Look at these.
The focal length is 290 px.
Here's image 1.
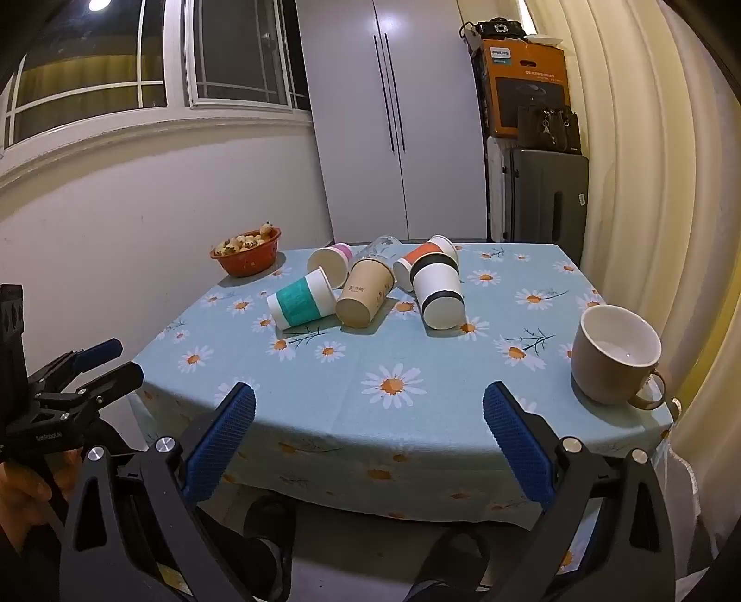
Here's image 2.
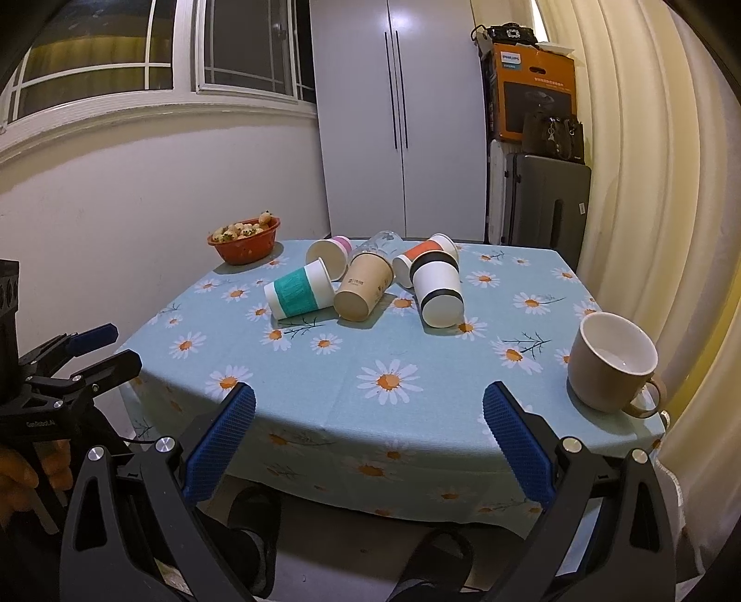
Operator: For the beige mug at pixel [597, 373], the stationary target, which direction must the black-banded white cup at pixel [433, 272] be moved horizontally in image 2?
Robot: Right
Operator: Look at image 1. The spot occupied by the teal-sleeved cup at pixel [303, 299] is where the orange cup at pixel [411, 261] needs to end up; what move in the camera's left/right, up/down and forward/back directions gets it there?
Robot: 6.1 inches left; 2.3 inches down; 1.8 inches back
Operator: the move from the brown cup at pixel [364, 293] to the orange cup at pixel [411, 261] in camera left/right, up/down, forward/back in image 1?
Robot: 2.8 inches right; 2.0 inches up; 2.3 inches forward
